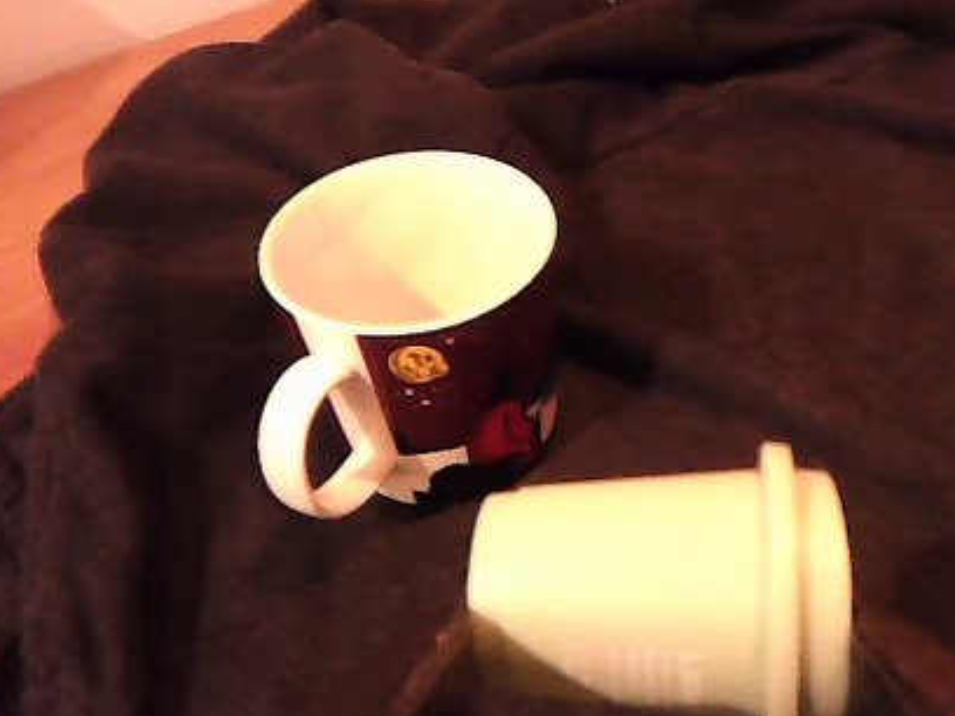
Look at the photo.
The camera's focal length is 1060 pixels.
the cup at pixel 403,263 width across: 7.0 centimeters.
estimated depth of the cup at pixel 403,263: 32.1 centimeters.
